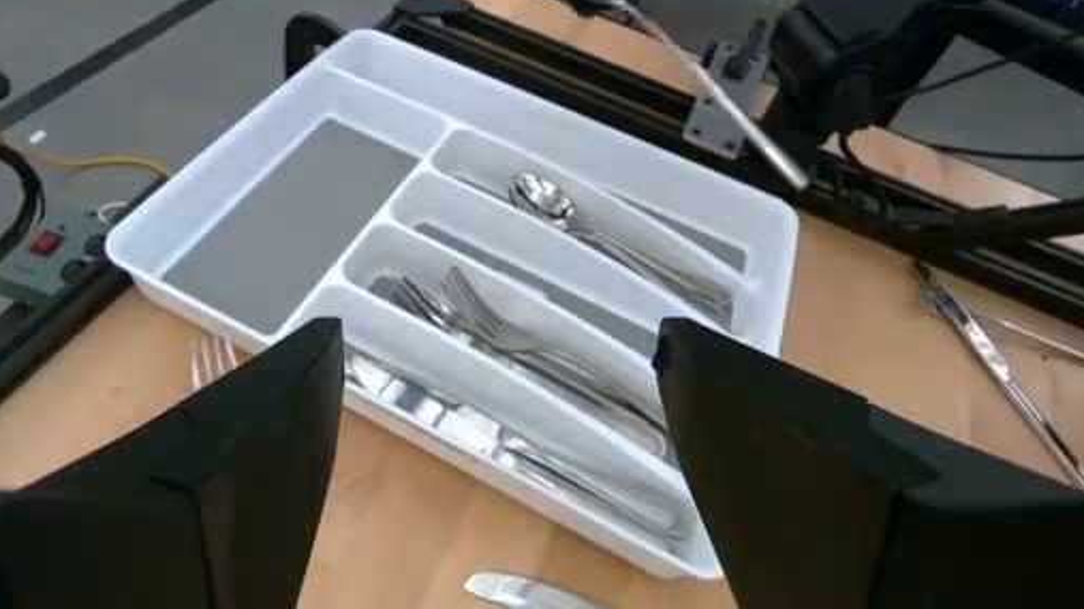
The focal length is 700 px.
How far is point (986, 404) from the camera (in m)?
0.483
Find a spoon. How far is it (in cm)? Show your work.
Location: (537, 195)
Opposite edges: (511, 181), (732, 307)
Apparent span = sqrt((732 - 511)**2 + (307 - 181)**2) = 254 px
Actual span ~ 18.5 cm
Depth = focal length * actual span / apparent span = 700 * 18.5 / 254 = 51.0 cm
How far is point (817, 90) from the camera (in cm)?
52.3
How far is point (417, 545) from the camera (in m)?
0.364
